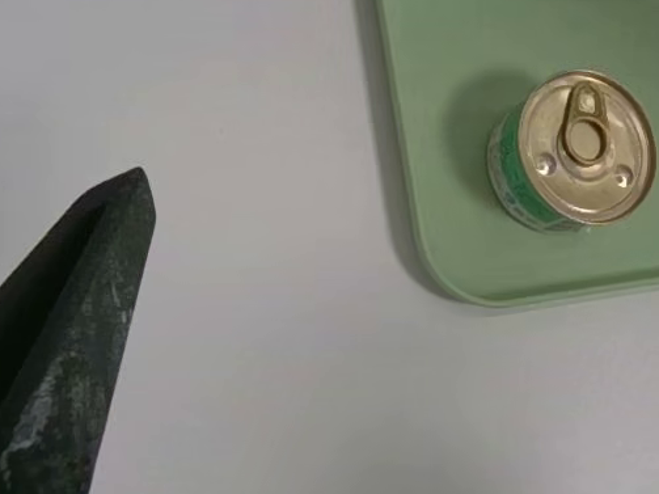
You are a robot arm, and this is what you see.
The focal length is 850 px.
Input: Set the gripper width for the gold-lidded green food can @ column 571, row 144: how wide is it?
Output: Just about 7.1 centimeters.
